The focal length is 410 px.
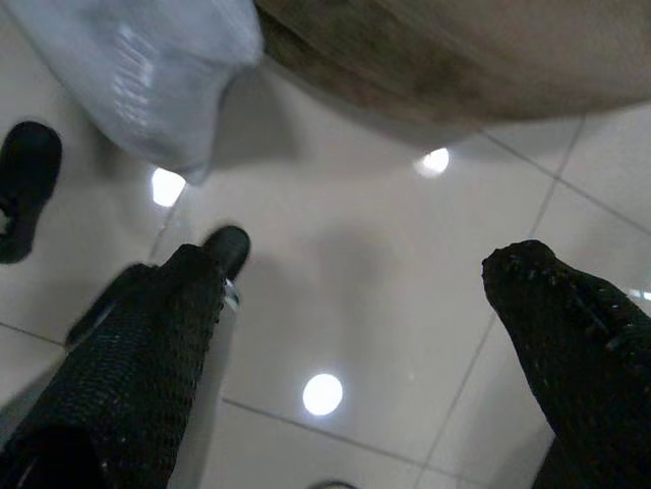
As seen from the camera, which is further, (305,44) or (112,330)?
(305,44)

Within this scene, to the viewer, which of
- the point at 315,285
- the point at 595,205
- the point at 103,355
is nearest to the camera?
the point at 103,355

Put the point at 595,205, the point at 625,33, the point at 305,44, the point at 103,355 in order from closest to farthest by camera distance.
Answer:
1. the point at 103,355
2. the point at 625,33
3. the point at 305,44
4. the point at 595,205

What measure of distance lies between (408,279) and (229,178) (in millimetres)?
354

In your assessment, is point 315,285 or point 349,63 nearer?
point 349,63

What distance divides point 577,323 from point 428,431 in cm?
81.4

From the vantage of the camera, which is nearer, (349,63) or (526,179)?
(349,63)

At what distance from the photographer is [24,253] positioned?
0.586 m

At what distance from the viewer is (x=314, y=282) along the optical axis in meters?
0.686

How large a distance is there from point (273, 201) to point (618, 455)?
617 millimetres

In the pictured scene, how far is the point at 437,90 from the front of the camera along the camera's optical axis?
0.433 m

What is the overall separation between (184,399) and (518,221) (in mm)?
812

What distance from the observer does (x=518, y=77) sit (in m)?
0.377

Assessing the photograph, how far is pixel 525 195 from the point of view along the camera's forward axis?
2.558ft

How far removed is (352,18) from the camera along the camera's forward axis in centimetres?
36.5

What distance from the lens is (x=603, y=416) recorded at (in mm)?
65

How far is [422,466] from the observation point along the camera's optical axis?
2.602ft

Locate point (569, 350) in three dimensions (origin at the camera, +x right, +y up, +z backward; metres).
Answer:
(0.043, -0.020, -0.072)

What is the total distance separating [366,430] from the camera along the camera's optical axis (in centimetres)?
75.1

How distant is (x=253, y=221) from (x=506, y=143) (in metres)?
0.485

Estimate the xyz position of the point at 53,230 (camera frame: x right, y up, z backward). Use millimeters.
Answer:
(-394, 9, -598)

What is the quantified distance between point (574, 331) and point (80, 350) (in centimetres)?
8.2

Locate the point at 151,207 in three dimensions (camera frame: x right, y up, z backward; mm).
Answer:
(-261, 45, -621)
